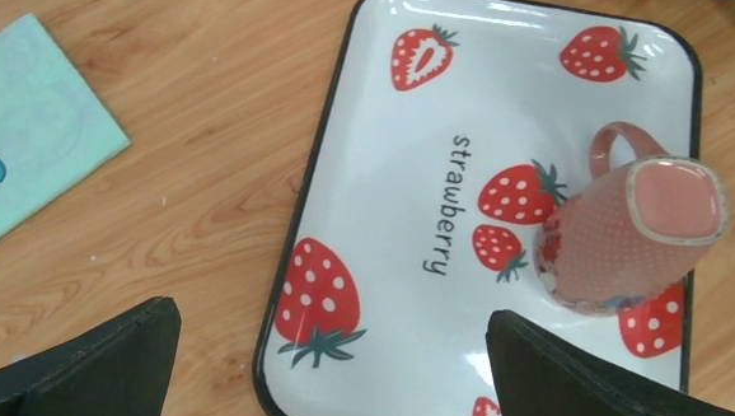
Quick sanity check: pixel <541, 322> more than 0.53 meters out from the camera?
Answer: no
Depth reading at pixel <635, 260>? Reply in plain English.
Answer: Approximately 0.298 meters.
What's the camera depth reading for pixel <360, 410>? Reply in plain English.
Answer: I'd estimate 0.342 meters.
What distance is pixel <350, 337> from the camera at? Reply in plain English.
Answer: Estimated at 0.359 meters.
